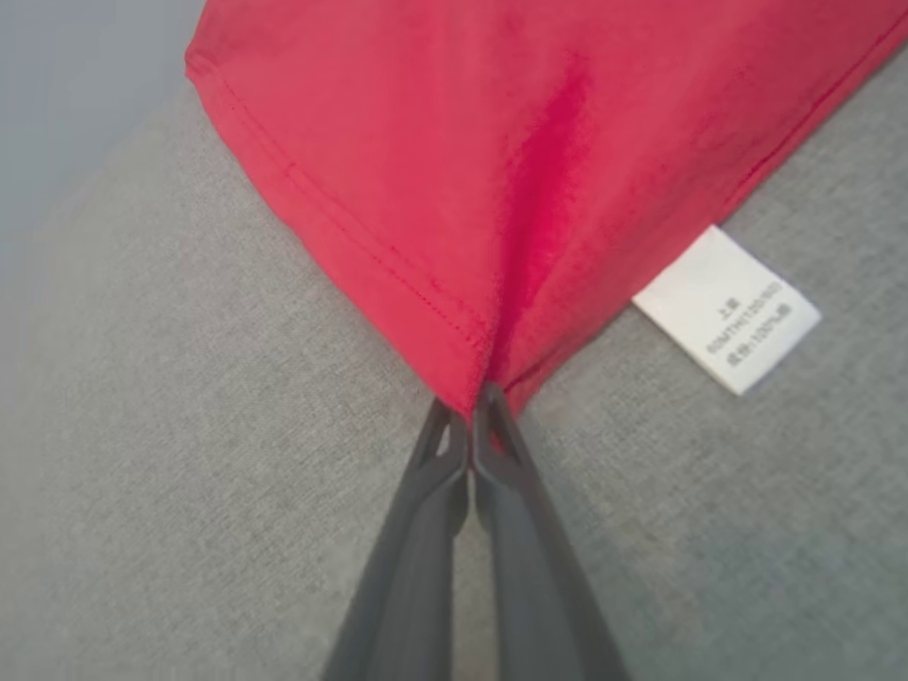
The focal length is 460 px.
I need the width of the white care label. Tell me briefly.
Best guess: 3.2 centimeters.

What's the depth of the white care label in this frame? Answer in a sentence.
It's 10.3 centimeters away.

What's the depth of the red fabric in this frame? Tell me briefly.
Roughly 11.6 centimeters.

